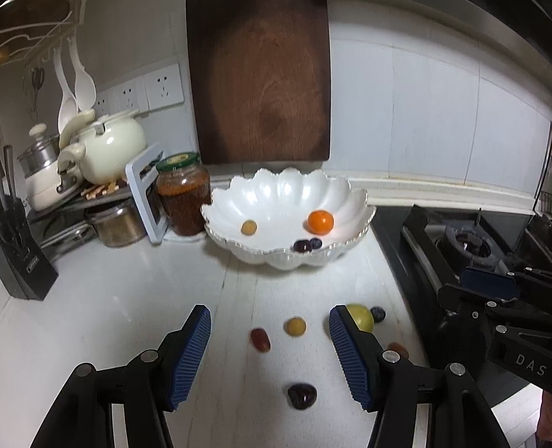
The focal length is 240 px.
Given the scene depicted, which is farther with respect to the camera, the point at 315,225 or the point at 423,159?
the point at 423,159

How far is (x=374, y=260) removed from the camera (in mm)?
362

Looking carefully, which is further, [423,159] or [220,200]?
[423,159]

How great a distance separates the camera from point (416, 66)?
0.373m

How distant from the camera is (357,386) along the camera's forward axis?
6.8 cm

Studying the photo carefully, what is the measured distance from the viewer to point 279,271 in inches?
13.95

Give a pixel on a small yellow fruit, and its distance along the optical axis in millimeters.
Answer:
(294, 326), 254 millimeters

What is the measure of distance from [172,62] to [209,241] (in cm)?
38.8

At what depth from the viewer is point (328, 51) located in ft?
1.173

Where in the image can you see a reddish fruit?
(398, 348)

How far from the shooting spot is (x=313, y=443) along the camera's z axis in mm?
152

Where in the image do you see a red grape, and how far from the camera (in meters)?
[260,339], 0.245 meters

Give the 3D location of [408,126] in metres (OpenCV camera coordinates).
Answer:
(0.298, -0.226, 0.454)

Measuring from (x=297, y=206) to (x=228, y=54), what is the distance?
341 millimetres

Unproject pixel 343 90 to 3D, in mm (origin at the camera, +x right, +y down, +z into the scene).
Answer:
(137, -276, 426)

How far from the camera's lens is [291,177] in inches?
20.19

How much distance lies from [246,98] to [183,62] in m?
0.164

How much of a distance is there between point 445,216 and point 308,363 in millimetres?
365

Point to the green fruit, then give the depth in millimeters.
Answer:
[363,317], 230 millimeters

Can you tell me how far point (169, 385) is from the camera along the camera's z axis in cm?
5.8

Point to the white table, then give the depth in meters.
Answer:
(116, 315), 0.287 meters
